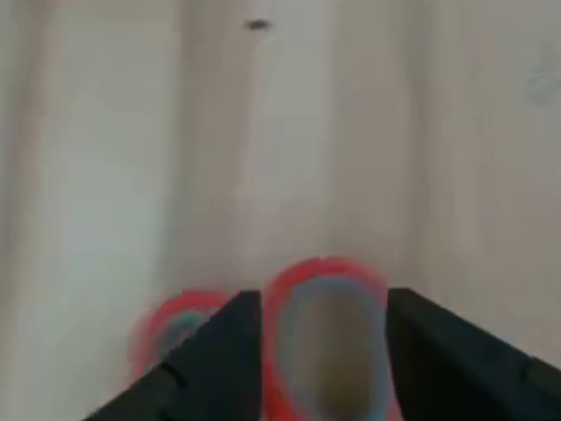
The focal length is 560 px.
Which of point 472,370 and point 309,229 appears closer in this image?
point 472,370

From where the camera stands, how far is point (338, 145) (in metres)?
0.161

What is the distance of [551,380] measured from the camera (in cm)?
6.8

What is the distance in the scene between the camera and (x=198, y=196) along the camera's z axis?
15.6 cm

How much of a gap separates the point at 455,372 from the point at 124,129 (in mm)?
117

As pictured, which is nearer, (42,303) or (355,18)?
(42,303)

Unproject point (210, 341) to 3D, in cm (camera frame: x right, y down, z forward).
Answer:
(-1.0, 1.9, 8.1)

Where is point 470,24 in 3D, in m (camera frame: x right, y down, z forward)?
(0.058, -0.057, 0.170)

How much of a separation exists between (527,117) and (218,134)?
0.300ft

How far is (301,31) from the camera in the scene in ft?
0.546

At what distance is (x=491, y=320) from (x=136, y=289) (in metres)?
0.098

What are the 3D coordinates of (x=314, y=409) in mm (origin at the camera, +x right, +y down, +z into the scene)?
(9, 50, 140)

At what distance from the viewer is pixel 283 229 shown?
0.511 ft

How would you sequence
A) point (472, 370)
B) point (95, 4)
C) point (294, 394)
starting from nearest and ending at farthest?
point (472, 370) < point (294, 394) < point (95, 4)

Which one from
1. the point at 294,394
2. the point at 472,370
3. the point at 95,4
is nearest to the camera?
the point at 472,370

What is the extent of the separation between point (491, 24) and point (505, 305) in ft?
0.277

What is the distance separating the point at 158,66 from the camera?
16.2 centimetres

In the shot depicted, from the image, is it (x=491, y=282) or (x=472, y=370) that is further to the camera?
(x=491, y=282)

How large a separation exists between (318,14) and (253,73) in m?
0.027

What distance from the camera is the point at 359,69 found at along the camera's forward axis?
16.6 cm

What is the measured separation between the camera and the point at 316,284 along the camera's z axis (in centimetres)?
14.4

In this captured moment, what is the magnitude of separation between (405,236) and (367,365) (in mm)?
38

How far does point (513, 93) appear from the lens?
16.7cm
